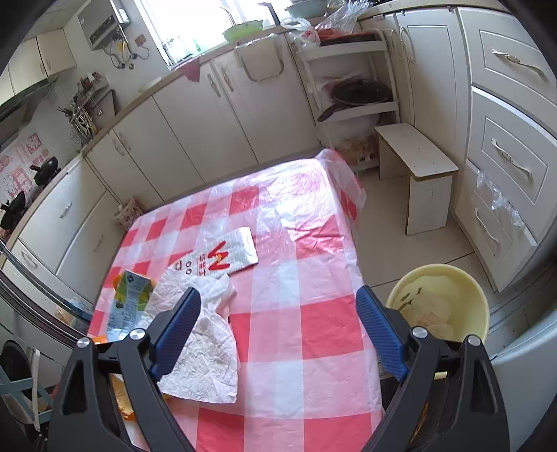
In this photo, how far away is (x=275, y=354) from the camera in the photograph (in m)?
0.179

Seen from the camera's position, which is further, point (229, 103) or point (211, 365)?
point (229, 103)

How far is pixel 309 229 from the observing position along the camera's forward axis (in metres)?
0.267

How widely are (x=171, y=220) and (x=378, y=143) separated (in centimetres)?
78.5

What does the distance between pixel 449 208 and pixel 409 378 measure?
795 mm

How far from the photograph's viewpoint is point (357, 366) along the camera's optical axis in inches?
5.67

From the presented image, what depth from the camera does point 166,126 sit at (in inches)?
37.99

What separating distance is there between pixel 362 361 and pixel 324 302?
70mm

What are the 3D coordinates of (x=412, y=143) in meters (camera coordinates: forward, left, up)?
(0.589, -0.465, 0.311)

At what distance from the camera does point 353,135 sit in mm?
852

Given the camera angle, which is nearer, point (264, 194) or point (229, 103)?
point (264, 194)

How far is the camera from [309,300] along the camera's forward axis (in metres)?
0.205

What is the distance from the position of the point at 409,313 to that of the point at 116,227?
1.715 m

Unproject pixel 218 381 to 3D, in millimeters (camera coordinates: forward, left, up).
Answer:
(159, 56, -139)

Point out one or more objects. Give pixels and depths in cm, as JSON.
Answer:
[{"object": "printed wrapper", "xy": [225, 257], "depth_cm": 28.6}, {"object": "desk", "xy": [314, 313], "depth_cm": 19.5}, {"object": "yellow bin", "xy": [438, 306], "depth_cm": 35.3}, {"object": "napkin", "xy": [205, 347], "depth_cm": 19.5}, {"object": "carton", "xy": [126, 303], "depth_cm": 22.7}]

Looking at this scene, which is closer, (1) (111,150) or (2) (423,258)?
(2) (423,258)

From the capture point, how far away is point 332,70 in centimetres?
76.2

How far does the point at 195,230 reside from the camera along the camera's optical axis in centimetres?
35.5
